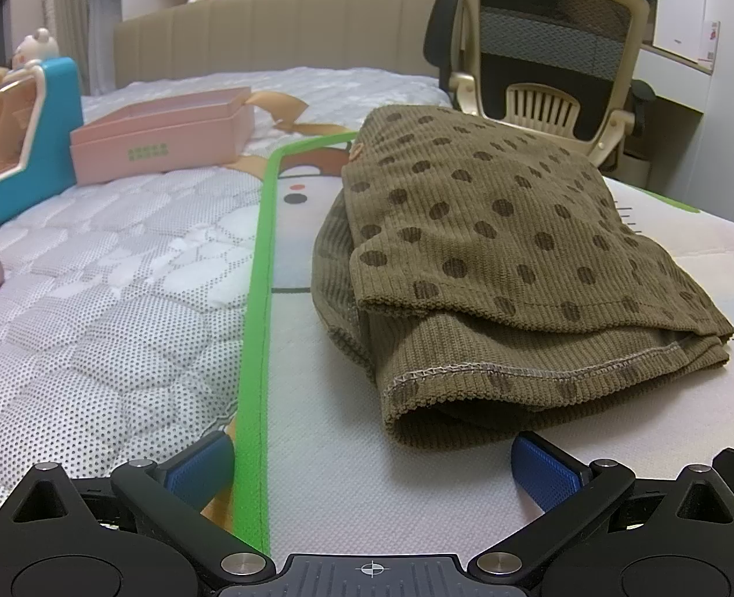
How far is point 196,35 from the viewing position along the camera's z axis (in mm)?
1352

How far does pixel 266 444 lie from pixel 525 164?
0.617 ft

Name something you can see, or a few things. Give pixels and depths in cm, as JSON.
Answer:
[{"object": "pink box", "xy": [160, 143], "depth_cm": 39.9}, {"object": "blue-and-white toy", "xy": [26, 141], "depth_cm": 33.8}, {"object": "printed play mat", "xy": [324, 471], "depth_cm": 13.9}]

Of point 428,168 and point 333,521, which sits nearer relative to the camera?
point 333,521

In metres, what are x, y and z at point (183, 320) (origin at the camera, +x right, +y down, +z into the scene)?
(-0.095, 0.010, 0.209)

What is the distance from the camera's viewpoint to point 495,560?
0.06m

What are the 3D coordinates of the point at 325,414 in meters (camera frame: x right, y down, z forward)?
(-0.016, 0.044, 0.161)

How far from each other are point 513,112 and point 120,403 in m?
1.10

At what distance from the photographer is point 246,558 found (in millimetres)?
60

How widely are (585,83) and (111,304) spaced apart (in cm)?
111.5

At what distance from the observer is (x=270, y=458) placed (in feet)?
0.47

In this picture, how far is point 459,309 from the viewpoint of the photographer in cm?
14.4

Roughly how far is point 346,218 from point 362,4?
4.401ft

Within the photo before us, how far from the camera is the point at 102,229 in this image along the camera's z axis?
0.31 m

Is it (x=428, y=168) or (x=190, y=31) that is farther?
(x=190, y=31)

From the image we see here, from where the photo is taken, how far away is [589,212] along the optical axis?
203 mm

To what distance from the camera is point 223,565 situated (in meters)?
0.06
